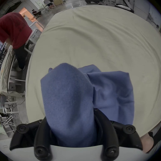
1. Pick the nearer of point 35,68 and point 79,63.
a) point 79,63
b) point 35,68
a)
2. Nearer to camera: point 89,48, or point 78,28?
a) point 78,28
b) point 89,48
b)
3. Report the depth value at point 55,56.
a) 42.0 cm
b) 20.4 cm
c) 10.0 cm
b)
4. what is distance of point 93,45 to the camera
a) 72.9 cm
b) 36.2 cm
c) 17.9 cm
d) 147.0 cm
c)
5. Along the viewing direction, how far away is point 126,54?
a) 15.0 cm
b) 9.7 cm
a)
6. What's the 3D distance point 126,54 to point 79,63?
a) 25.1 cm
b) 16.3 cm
b)
